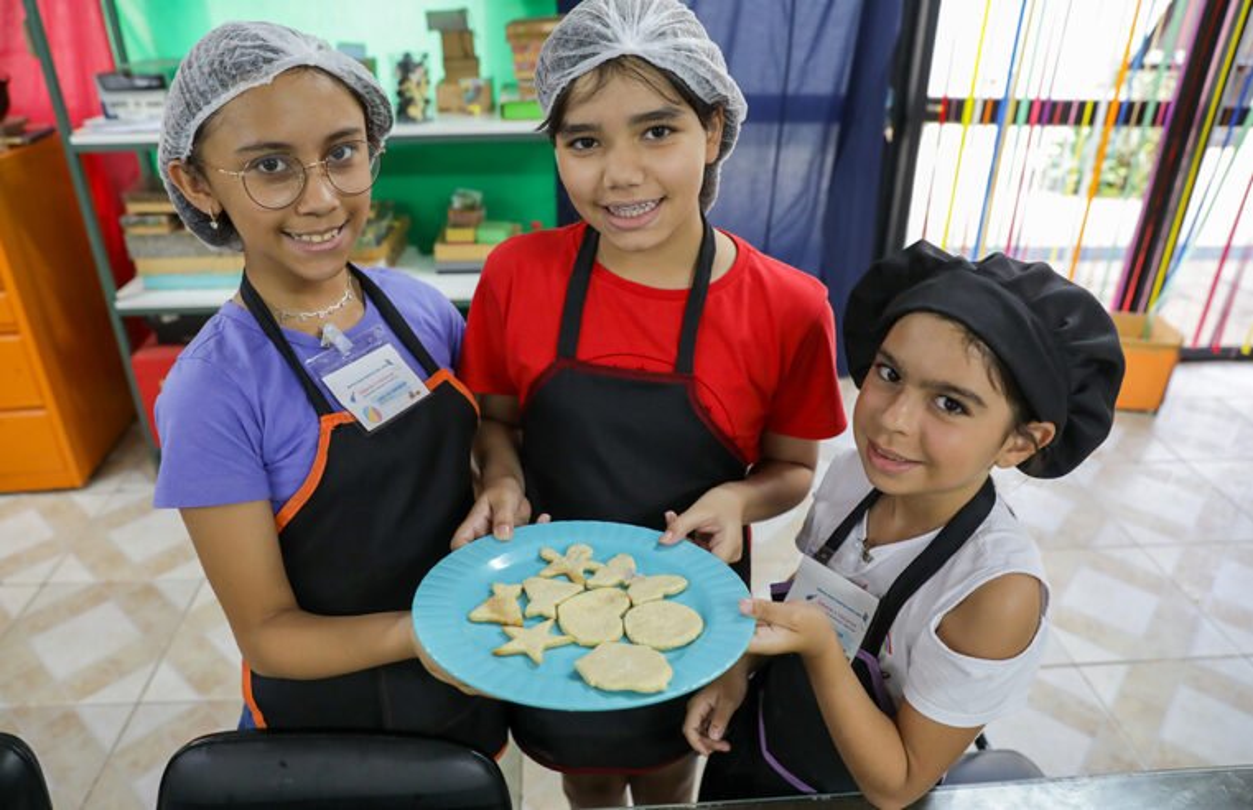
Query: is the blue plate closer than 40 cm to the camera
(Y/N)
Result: N
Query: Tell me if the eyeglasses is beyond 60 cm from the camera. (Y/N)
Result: Y
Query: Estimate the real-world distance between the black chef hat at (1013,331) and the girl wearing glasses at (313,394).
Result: 58.9 cm
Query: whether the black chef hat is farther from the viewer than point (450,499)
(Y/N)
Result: N
